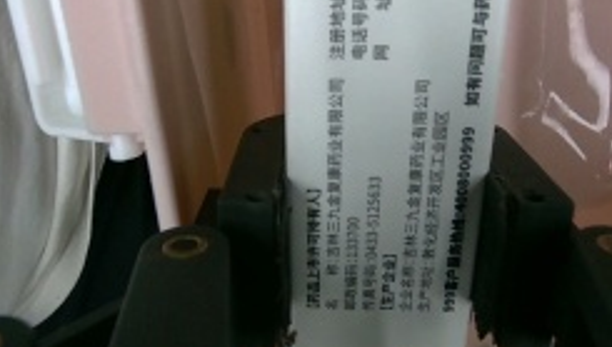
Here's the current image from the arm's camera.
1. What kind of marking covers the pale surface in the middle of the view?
It is covered in dark printed Chinese text and numbers, running sideways.
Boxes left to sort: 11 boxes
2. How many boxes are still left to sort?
There are 11 boxes left to sort.
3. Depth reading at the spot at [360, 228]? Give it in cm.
8.4 centimeters
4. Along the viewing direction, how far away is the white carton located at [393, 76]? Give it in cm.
7.3 centimeters
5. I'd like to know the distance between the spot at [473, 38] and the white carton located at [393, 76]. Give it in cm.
1.2 centimeters
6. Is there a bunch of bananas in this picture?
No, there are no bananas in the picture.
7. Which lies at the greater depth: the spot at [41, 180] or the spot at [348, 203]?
the spot at [41, 180]
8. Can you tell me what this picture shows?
A white box printed with Chinese text is held between two black gripper fingers, with pink and whitish items in the background.
